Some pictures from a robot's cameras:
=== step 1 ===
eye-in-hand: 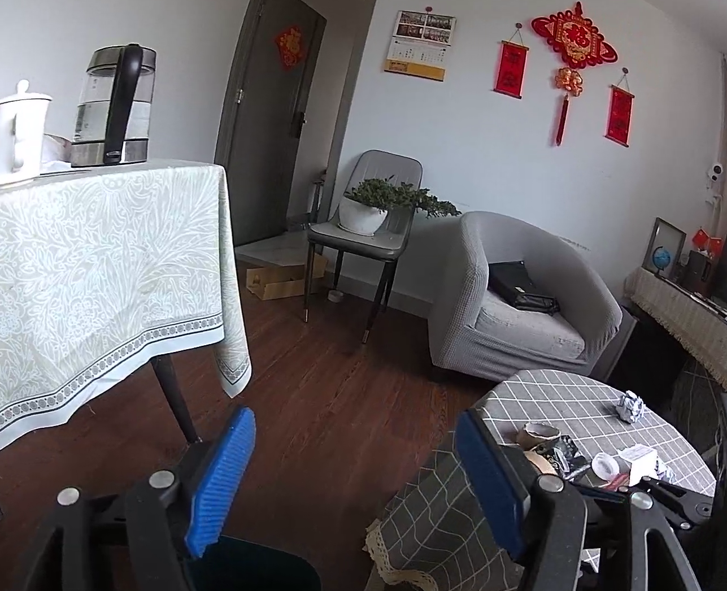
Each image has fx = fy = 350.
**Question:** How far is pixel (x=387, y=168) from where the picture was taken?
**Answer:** About 1.68 m.

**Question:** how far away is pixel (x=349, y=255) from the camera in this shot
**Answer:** About 1.94 m.

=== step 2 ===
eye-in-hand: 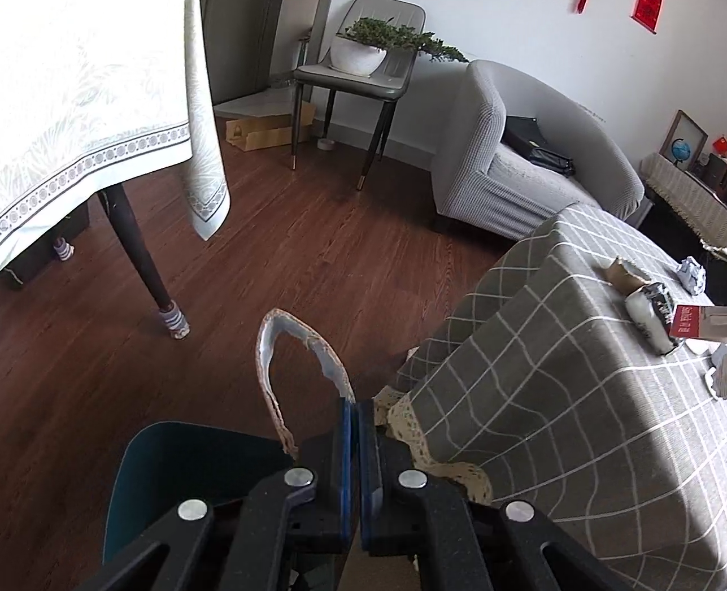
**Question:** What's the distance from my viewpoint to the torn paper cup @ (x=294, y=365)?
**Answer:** About 0.72 m.

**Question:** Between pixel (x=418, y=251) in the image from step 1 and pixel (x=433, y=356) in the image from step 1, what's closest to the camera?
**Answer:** Pixel (x=433, y=356) in the image from step 1.

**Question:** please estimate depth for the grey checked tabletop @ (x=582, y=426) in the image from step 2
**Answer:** About 0.18 m.

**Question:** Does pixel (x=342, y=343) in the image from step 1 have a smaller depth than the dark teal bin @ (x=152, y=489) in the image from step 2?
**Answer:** No.

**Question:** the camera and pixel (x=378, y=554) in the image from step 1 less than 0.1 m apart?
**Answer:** No.

